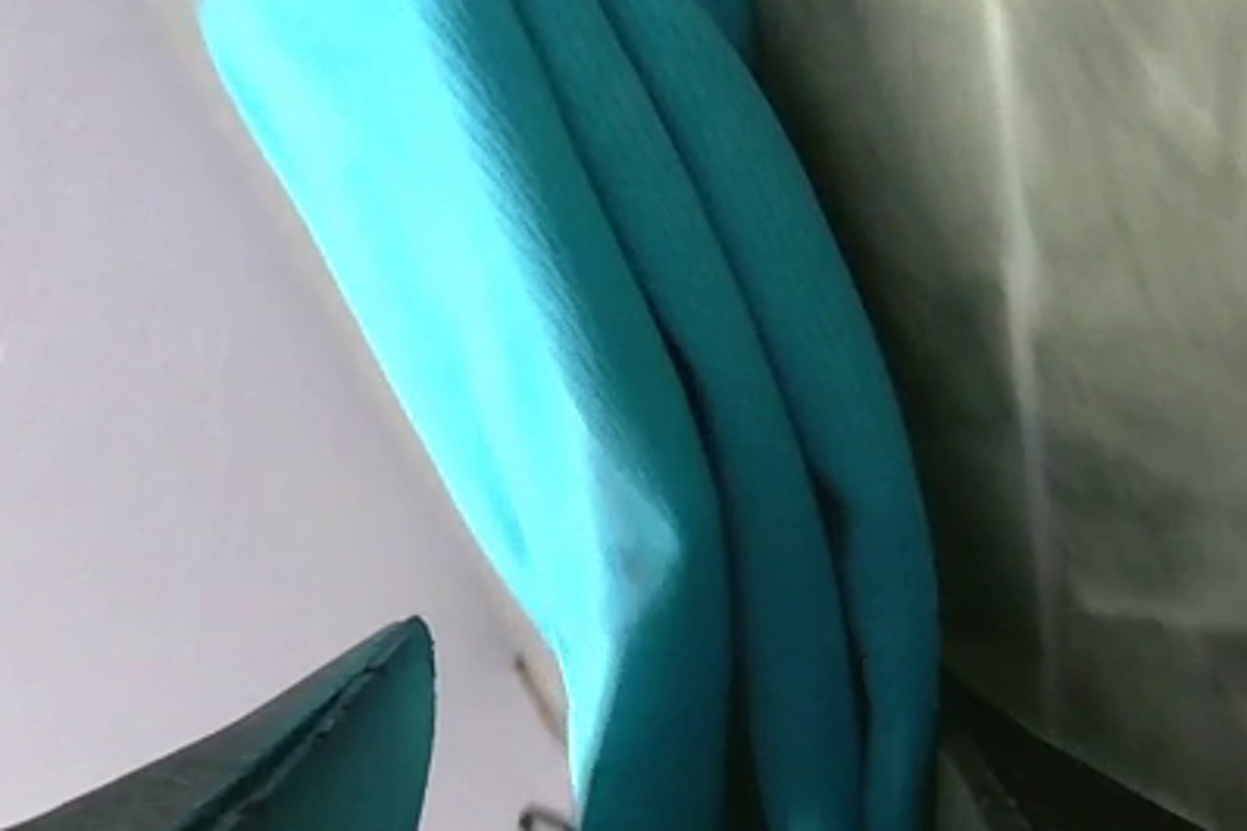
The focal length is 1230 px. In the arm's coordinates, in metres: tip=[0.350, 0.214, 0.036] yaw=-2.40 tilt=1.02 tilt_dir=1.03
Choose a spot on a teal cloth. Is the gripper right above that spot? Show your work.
Teal cloth: at (479, 7)
Spot straight below the gripper: (811, 553)
Offset right in the image ≈ -0.024 m
Offset up in the image ≈ 0.078 m
Image right, in the arm's axes = (cos(yaw), sin(yaw)) = (cos(-2.40), sin(-2.40)) = (-0.737, -0.675)
Image up, in the arm's axes = (-sin(yaw), cos(yaw)) = (0.675, -0.737)
Move = offset right * image right + offset up * image up = -0.024 * (-0.737, -0.675) + 0.078 * (0.675, -0.737) = (0.070, -0.041) m
Goal = tip + move = (0.350, 0.214) + (0.070, -0.041) = (0.420, 0.173) m
Length of the move = sqrt(0.070^2 + (-0.041)^2) = 0.081 m
Lined up (within 0.02 m)? 0.081 >= 0.02, so no
